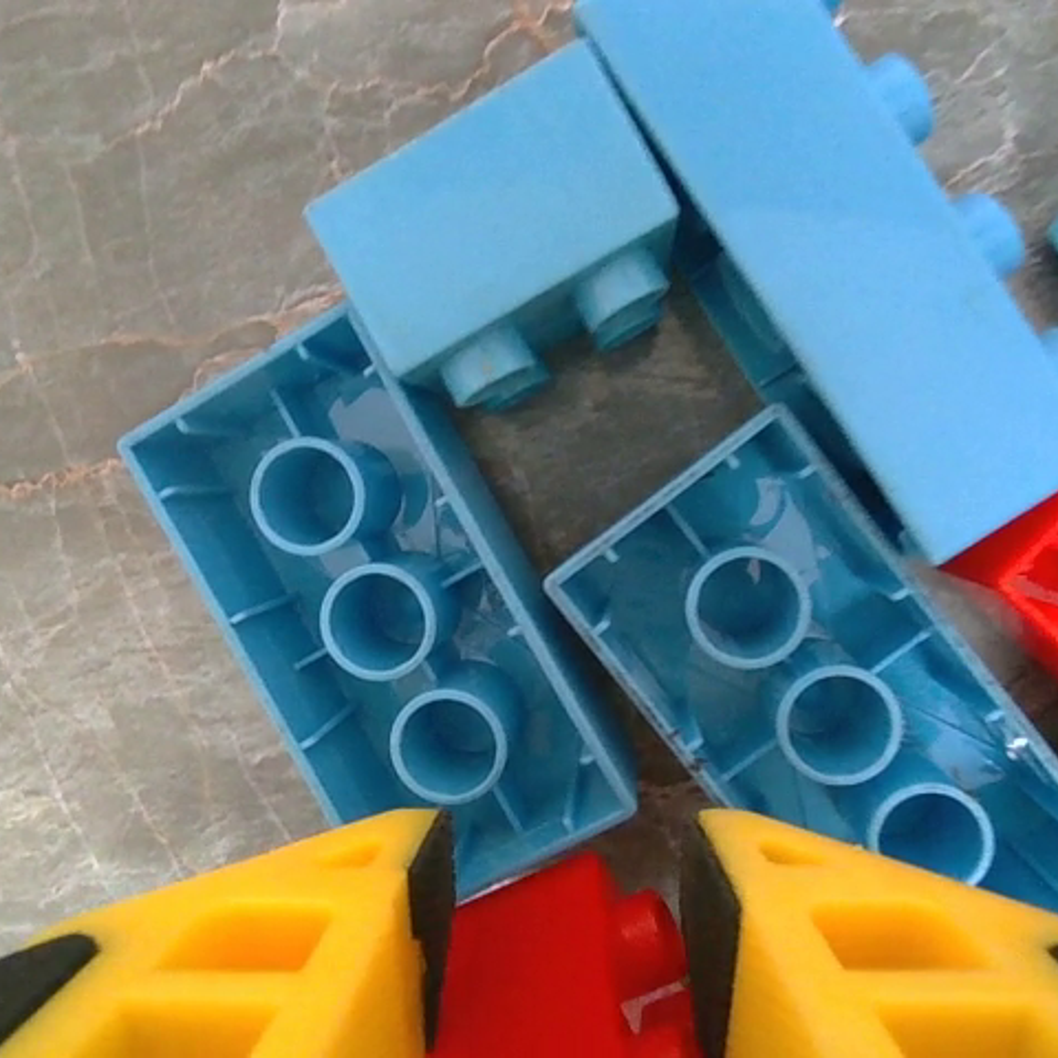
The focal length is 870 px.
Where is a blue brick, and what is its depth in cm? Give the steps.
Pixel: (514, 230)
Edges: (361, 335), (650, 161)
Span in the image = √((650 − 361)² + (335 − 161)²) = 337 px
True span ≈ 3.2 cm
Depth = focal length × true span / span in the image = 870 × 3.2 / 337 = 8.3 cm
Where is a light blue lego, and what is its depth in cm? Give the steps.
Pixel: (318, 497)
Edges: (244, 367), (529, 864)
Span in the image = √((529 − 244)² + (864 − 367)²) = 573 px
True span ≈ 6.3 cm
Depth = focal length × true span / span in the image = 870 × 6.3 / 573 = 9.6 cm
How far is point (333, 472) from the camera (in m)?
0.106
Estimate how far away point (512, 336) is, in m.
0.088
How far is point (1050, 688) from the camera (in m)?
0.111
